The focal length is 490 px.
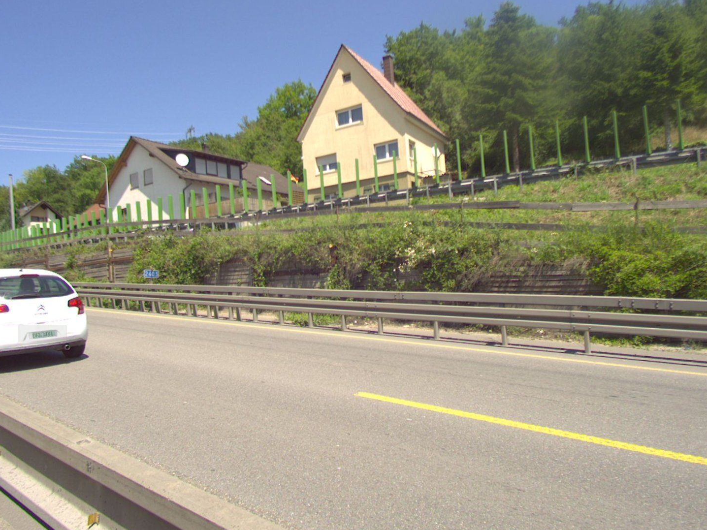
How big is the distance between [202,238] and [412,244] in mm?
8001

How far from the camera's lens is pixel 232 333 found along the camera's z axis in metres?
11.0

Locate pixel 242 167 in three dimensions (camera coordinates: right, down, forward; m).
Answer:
(-10.02, -8.59, 43.47)

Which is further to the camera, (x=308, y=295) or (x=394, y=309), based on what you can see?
(x=308, y=295)

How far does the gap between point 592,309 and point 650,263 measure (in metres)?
1.30

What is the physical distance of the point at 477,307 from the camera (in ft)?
36.8

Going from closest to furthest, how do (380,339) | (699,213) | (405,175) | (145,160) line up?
(380,339) → (699,213) → (405,175) → (145,160)

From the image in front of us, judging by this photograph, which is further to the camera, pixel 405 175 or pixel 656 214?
pixel 405 175

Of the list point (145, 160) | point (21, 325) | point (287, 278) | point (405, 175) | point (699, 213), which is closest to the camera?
point (21, 325)

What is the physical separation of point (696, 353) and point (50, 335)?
9.79 m

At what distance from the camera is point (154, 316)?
15.1 meters

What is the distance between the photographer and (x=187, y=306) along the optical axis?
14.7 meters

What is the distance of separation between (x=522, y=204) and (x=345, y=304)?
4.38m

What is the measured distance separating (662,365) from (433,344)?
3495mm

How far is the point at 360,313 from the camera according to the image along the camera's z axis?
10.7 metres

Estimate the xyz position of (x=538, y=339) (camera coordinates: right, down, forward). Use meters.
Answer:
(3.56, 1.40, 9.95)

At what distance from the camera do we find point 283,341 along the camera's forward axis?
9.80 meters

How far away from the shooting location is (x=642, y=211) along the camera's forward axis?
453 inches

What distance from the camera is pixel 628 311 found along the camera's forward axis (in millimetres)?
9415

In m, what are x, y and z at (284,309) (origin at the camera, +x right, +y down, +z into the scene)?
(-1.72, 1.08, 12.04)

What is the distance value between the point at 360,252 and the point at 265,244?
3.24 metres

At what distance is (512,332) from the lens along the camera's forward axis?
34.6ft

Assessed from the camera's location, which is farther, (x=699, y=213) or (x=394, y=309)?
(x=699, y=213)
